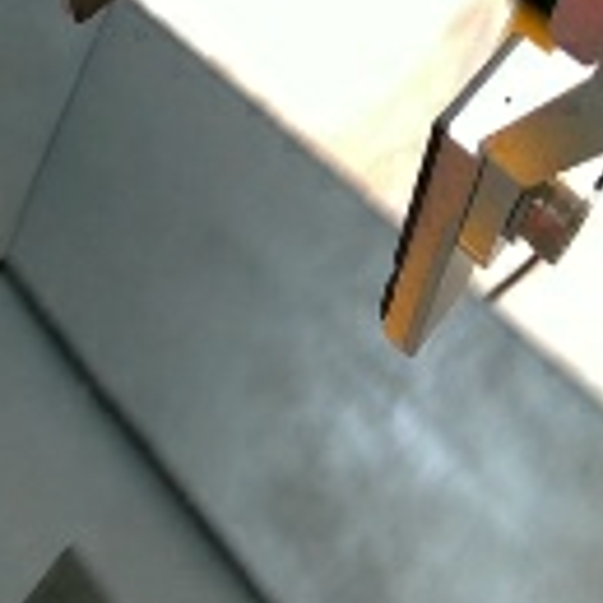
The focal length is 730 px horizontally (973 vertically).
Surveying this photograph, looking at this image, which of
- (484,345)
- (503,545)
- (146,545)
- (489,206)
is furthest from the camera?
(484,345)

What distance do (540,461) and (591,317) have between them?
0.470ft

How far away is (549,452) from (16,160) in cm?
37.4

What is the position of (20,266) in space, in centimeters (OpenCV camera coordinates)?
(-19.2, -1.8, 47.8)

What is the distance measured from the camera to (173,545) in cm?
39.5

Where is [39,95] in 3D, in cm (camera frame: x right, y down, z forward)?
(-19.5, -11.6, 51.8)

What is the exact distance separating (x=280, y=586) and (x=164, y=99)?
0.289m

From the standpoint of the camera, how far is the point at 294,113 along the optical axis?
2.013ft

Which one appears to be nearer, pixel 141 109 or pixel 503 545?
pixel 503 545

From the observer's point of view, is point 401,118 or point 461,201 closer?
point 461,201

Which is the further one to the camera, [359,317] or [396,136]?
[396,136]

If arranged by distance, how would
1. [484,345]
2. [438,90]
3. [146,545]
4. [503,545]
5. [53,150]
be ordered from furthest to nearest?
[438,90], [53,150], [484,345], [503,545], [146,545]

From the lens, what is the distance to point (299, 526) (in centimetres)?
41.1

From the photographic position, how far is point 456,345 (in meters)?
0.464

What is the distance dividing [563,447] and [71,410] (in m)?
0.285

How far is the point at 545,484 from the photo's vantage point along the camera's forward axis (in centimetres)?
42.8

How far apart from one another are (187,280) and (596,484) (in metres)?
0.256

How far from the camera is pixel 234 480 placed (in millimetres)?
420

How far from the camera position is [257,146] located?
1.731 feet

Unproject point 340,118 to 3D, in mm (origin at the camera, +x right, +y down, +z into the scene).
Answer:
(31, -113, 604)

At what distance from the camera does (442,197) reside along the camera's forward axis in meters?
0.110

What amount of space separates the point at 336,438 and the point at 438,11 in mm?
283

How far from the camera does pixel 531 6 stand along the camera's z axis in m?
0.501
